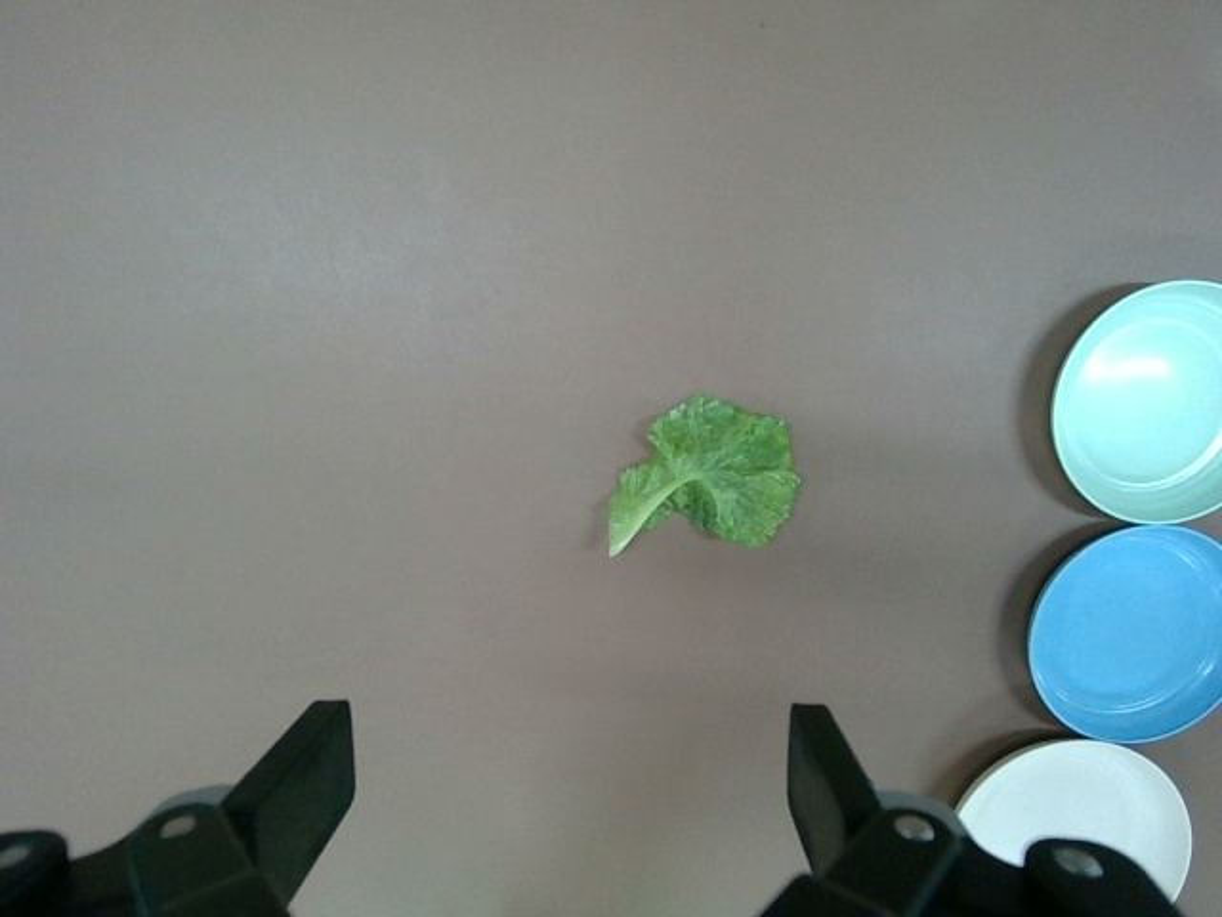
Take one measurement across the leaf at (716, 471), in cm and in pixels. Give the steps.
Actual size ~ 14.2 cm
Opposite edges: (620, 478), (793, 466)
Apparent size = sqrt((793 - 620)**2 + (478 - 466)**2) = 173 px
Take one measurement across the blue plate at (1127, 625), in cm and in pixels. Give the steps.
Actual size ~ 19.3 cm
Opposite edges: (1125, 530), (1125, 742)
Apparent size = 742 - 530 = 212 px
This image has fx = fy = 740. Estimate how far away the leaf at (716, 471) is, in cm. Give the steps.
Depth = focal length * actual size / apparent size = 740 * 14.2 / 173 = 60.7 cm
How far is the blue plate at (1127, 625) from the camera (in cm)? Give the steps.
Depth = focal length * actual size / apparent size = 740 * 19.3 / 212 = 67.4 cm
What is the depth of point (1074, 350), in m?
0.583
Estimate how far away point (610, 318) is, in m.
0.594
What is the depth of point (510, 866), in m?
0.670
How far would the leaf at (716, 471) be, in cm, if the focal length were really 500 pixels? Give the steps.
Depth = focal length * actual size / apparent size = 500 * 14.2 / 173 = 41.0 cm
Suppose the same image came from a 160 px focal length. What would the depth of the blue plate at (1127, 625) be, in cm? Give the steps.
Depth = focal length * actual size / apparent size = 160 * 19.3 / 212 = 14.6 cm
